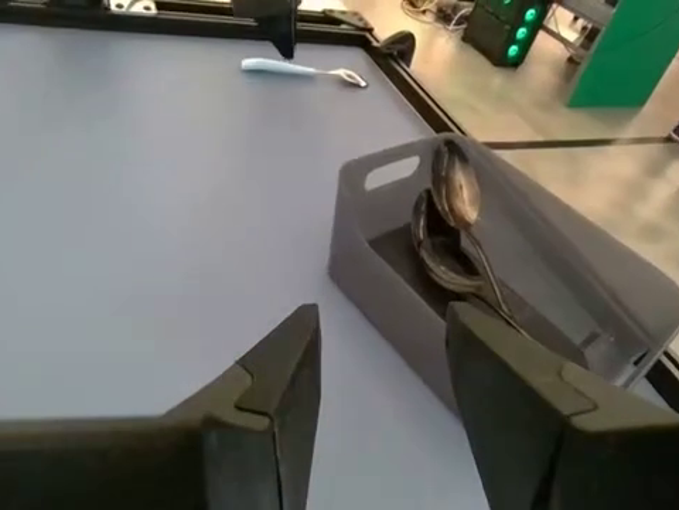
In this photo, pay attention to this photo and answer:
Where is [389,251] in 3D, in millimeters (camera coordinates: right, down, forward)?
(38, -3, 356)

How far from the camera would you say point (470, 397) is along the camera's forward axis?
0.089m

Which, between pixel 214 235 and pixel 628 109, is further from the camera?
pixel 628 109

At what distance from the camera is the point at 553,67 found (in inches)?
131.83

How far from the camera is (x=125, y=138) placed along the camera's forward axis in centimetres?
39.6

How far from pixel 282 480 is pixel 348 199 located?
23.6cm

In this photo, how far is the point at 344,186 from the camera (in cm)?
29.1

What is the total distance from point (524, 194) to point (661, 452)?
326 mm

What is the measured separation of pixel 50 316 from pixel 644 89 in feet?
12.101

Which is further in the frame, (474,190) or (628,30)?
(628,30)

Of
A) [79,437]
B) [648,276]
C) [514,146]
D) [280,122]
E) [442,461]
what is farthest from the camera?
[514,146]

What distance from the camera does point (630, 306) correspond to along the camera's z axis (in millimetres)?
312

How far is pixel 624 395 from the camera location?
66mm

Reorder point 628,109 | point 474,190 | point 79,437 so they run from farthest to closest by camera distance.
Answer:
point 628,109 → point 474,190 → point 79,437

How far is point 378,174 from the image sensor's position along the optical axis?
13.29 inches

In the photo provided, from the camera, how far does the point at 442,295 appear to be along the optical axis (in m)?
0.335

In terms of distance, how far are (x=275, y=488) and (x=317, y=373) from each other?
0.037 metres

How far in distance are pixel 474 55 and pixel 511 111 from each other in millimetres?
747

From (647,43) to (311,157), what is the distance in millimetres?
3162

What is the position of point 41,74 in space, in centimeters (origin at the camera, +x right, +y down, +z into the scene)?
(-28.5, -17.3, 43.4)

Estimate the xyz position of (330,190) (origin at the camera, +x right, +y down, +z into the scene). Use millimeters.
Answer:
(-8, -57, 410)

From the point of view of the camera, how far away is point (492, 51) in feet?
10.224

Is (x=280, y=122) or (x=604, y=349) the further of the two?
(x=280, y=122)
